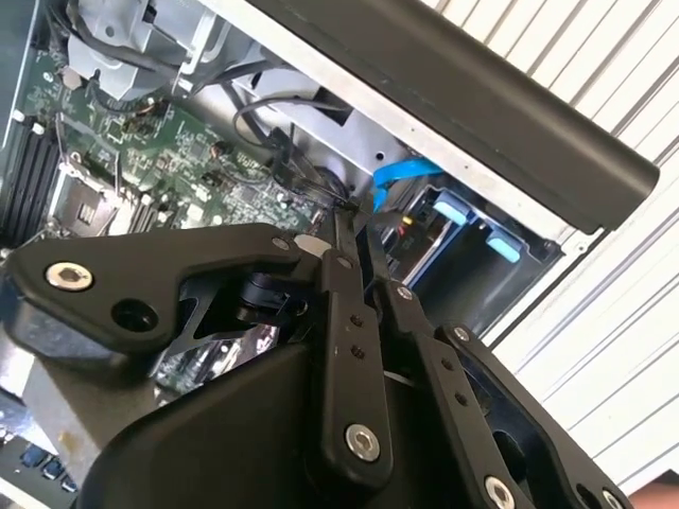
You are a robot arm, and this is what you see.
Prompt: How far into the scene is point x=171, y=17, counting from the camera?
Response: about 252 mm

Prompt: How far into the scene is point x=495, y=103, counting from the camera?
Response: about 168 mm

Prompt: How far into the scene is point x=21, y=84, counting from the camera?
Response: about 379 mm

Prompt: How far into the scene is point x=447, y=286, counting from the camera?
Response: about 320 mm

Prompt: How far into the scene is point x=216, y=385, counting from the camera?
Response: about 71 mm

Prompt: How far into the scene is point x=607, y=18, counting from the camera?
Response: about 282 mm

